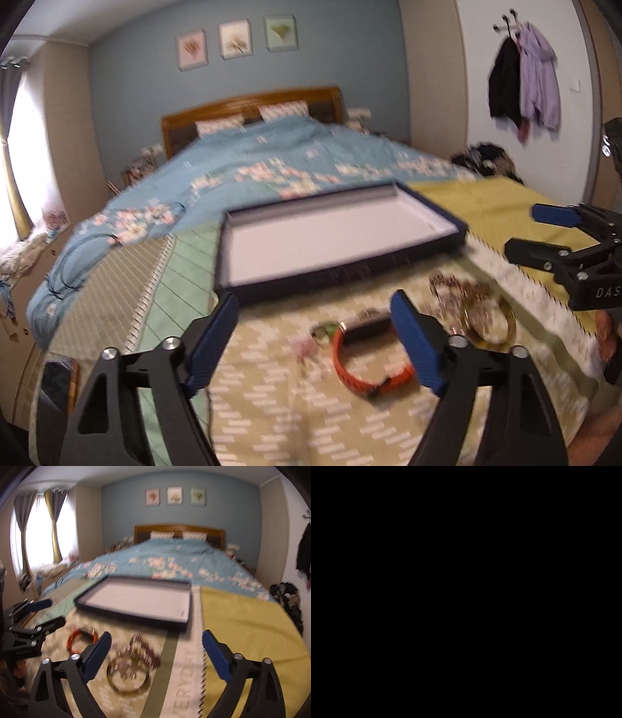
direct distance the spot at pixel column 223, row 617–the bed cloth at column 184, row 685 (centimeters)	18.8
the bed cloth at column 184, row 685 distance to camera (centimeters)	13.4
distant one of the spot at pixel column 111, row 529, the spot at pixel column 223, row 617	spot at pixel column 111, row 529
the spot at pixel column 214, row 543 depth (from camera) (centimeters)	181.4
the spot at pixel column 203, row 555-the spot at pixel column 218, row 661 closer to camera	spot at pixel column 218, row 661
